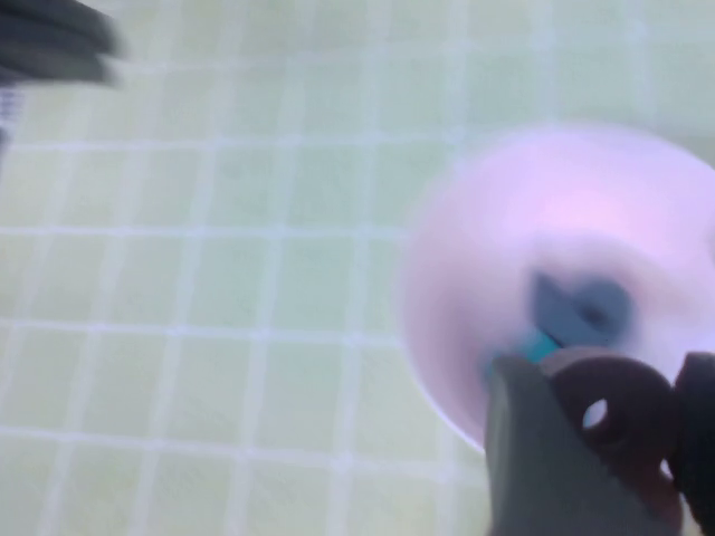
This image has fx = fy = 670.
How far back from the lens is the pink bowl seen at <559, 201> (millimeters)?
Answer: 272
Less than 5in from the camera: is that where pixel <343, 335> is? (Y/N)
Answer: N
